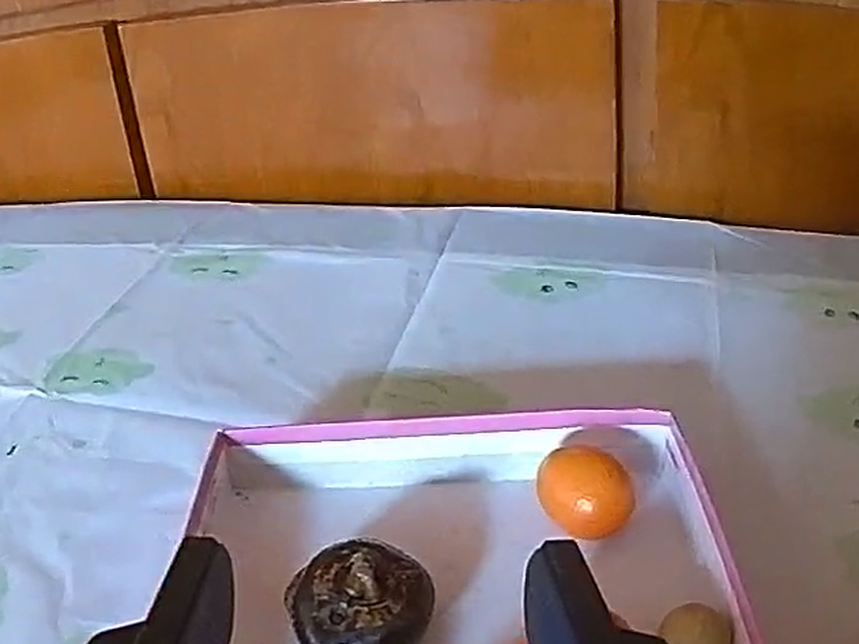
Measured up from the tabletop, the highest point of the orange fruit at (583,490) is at 0.034 meters.
